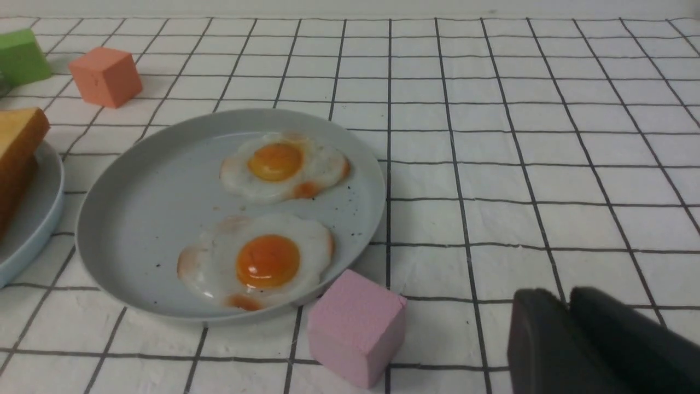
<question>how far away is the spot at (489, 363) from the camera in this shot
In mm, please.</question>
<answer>243mm</answer>
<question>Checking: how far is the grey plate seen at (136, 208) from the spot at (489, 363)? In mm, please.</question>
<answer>236mm</answer>
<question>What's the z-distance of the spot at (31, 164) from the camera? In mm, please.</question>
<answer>334mm</answer>
